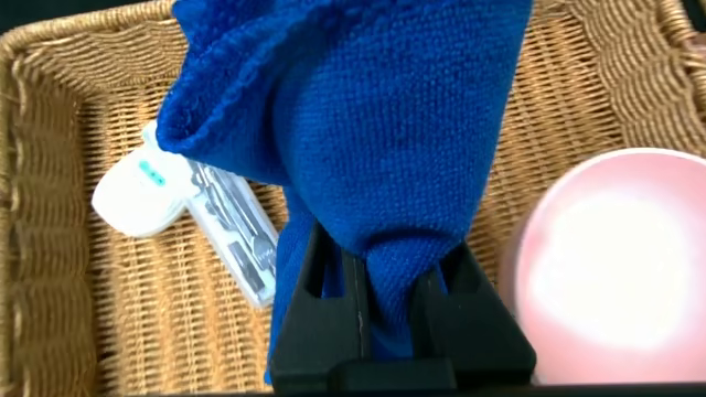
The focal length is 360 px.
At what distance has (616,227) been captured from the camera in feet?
0.71

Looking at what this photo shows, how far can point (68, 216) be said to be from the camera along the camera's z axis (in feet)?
0.73

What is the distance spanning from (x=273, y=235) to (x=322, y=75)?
0.505 feet

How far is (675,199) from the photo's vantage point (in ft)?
0.64

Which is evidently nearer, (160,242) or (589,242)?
(589,242)

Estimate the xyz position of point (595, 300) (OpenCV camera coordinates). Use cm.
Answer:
(15.4, 6.4, 21.7)

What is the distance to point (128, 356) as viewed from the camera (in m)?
0.23

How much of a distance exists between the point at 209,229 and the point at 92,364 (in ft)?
0.36

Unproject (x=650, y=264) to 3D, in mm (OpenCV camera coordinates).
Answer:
(183, 40, 212)

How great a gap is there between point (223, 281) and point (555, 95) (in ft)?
0.89

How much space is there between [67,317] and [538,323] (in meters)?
0.28

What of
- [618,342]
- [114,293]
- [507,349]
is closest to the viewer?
[507,349]

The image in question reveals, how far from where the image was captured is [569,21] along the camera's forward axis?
27.0cm

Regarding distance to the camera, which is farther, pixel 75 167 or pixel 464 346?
pixel 75 167

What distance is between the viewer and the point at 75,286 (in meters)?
0.22

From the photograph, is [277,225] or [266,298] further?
[277,225]

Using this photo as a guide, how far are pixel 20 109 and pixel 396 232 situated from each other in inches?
9.54

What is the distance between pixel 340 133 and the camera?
0.08m

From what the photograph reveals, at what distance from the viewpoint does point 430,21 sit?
69mm

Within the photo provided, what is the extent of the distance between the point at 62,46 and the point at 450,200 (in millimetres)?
252

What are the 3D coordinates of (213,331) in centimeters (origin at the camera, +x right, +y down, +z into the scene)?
(-8.5, 8.7, 22.9)

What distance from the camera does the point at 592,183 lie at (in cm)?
19.3

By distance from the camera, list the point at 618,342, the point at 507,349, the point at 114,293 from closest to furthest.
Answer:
the point at 507,349
the point at 618,342
the point at 114,293
